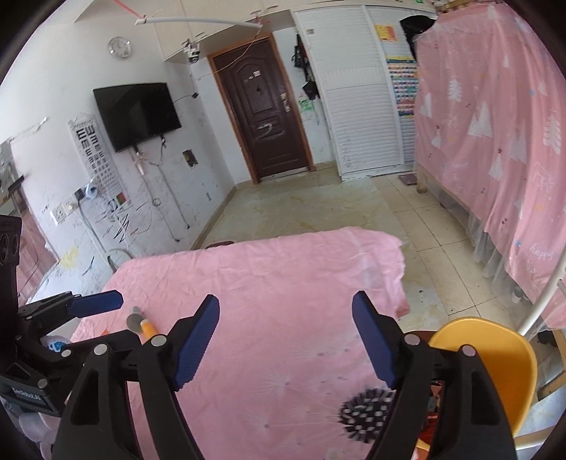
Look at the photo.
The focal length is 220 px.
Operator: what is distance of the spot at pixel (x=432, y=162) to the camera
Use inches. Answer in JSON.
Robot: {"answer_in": 50.6}
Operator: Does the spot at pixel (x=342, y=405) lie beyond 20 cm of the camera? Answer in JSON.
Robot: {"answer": false}
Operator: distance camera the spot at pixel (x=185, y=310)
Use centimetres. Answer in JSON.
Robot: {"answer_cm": 27.1}
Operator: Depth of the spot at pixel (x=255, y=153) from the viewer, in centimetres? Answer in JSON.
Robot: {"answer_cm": 278.7}
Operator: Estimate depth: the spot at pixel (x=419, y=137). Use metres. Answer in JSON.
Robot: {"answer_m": 1.367}
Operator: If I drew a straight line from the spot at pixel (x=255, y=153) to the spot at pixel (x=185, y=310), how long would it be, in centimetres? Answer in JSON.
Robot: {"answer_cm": 284.1}
